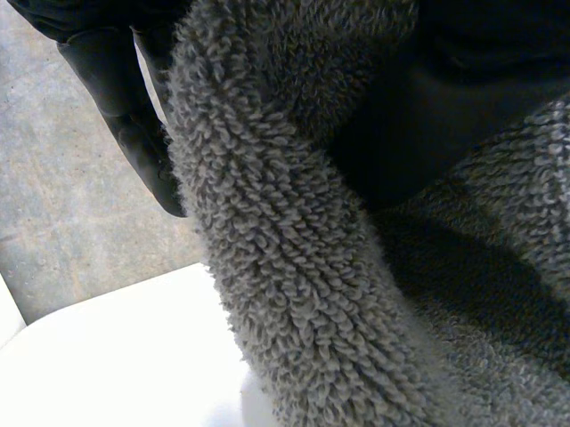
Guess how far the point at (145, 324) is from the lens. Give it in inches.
The point at (145, 324) has a depth from the camera of 16.3in.
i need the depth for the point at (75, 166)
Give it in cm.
The point at (75, 166) sits 54.9cm from the camera.
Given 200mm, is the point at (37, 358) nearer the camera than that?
nope
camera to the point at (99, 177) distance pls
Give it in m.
The range from the camera to the point at (99, 177) is 0.559m.
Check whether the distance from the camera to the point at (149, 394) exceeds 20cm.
yep
